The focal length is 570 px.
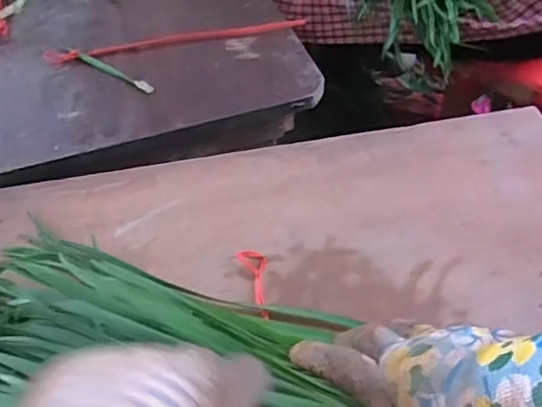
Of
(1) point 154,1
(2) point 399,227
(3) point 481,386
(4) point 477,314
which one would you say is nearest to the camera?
(3) point 481,386

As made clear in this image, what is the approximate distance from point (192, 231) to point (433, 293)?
0.692 ft

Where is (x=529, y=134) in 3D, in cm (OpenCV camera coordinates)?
(25.3, -6.8, 55.6)

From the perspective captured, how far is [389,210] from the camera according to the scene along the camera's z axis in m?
0.508

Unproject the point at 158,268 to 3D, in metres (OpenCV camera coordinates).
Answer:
(-0.096, 0.055, 0.482)

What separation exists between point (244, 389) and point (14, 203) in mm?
389

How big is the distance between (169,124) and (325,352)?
322 mm

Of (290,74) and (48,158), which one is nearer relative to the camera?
(48,158)

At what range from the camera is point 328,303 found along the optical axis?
0.448m

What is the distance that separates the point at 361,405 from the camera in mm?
320

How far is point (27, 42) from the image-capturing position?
2.267ft

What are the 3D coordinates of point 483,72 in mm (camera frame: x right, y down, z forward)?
(304, -187, 811)

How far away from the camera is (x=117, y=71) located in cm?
64.1

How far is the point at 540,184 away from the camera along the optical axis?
517 mm

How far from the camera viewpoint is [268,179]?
54.1 cm

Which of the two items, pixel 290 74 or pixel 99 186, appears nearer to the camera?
pixel 99 186

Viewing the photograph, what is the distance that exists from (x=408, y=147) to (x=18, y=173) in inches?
15.05

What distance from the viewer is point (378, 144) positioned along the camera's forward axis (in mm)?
566

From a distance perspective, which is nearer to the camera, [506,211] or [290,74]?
[506,211]

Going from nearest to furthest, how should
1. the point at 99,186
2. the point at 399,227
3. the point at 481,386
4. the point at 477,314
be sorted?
1. the point at 481,386
2. the point at 477,314
3. the point at 399,227
4. the point at 99,186

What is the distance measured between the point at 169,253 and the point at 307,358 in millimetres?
183

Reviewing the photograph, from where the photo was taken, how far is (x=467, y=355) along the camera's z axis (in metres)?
0.289

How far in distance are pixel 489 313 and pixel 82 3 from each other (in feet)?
2.076
